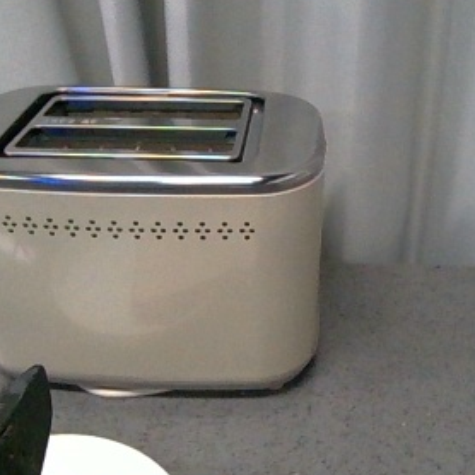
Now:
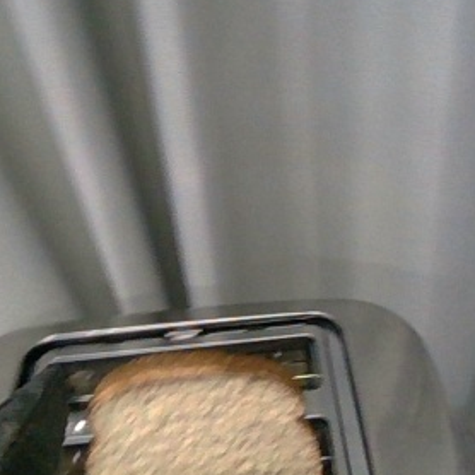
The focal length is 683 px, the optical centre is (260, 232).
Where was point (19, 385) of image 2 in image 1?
[33, 109]
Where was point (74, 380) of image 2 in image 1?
[72, 111]
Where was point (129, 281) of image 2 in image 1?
[125, 79]
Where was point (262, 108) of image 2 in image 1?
out of view
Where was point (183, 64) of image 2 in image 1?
out of view
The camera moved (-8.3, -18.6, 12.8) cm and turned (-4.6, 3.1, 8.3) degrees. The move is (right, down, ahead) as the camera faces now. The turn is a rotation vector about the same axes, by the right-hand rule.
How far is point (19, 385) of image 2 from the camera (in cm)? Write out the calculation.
Same point in image 1: (33, 109)
Lens distortion: small
Corrected for the turn = (33, 109) rotated by (4.6, -3.1, -8.3) degrees = (-33, 87)
Disparity in y = 87 - 385 = -298 px
Pixels from centre = 87 - 232 = -145 px
Depth = (focal length × move down - pixels from centre × move ahead) / disparity = (683 × (-18.6) - (-145) × 12.8) / (-298) = (-12703.8 - (-1856)) / (-298) = -10847.8 / (-298) = 36.4 cm
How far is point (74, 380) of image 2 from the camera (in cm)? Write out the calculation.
Same point in image 1: (72, 111)
Lens distortion: small
Corrected for the turn = (72, 111) rotated by (4.6, -3.1, -8.3) degrees = (8, 83)
Disparity in y = 83 - 380 = -297 px
Pixels from centre = 83 - 232 = -149 px
Depth = (focal length × move down - pixels from centre × move ahead) / disparity = (683 × (-18.6) - (-149) × 12.8) / (-297) = (-12703.8 - (-1907.2)) / (-297) = -10796.6 / (-297) = 36.4 cm
